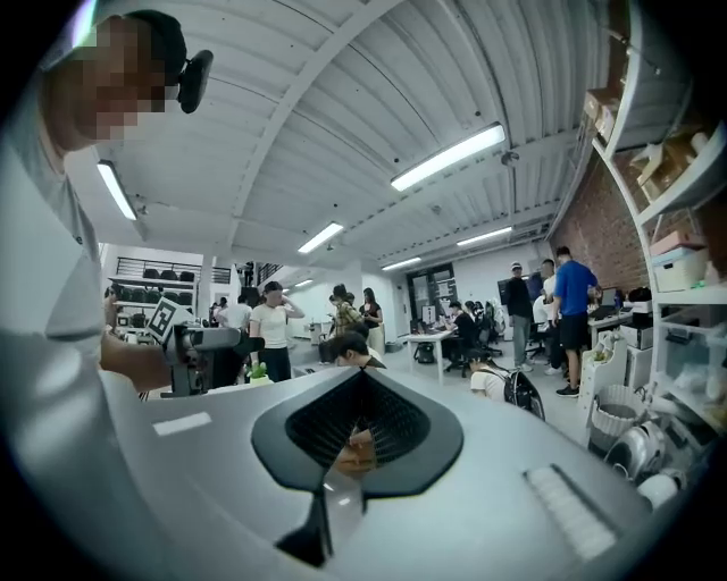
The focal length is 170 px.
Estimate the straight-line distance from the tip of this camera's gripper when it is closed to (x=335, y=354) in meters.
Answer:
1.05

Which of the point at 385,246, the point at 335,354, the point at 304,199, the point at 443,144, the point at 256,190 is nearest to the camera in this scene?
the point at 335,354

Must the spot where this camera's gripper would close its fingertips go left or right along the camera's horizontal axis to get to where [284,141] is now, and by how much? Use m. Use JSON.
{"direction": "left", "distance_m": 0.806}

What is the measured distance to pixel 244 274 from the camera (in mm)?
5267

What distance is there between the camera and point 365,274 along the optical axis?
16.478 feet

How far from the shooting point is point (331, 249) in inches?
132.89

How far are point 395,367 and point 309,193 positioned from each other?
143.20 inches

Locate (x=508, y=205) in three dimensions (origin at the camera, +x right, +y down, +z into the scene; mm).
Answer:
(2817, -1543, 2575)

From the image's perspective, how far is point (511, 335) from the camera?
12.263 feet

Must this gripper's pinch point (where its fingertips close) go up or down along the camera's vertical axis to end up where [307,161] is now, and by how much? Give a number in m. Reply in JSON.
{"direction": "up", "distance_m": 1.493}

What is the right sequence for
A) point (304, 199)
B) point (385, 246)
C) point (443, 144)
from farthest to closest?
1. point (385, 246)
2. point (304, 199)
3. point (443, 144)

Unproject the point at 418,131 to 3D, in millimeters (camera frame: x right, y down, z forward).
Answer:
(571, -1594, 1374)

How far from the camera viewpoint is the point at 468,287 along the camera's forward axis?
494.0cm

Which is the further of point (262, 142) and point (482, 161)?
point (482, 161)

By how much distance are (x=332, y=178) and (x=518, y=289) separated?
10.663 feet

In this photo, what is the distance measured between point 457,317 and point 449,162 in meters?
2.29

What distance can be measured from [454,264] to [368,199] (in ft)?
13.40

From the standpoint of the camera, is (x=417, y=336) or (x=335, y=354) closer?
(x=335, y=354)

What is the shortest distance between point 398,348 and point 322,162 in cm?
477.9

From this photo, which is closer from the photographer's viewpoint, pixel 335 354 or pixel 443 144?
pixel 335 354

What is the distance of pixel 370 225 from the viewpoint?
3087 millimetres

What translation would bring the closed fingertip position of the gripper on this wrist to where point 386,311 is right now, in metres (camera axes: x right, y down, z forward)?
(0.739, 0.765, 5.167)

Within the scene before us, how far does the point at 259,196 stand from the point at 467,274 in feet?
18.68

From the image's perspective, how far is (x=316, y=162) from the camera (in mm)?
1733

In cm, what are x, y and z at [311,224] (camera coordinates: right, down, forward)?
(-97.1, -115.8, 307.7)

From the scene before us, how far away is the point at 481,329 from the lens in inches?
97.88

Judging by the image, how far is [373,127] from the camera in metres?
1.35
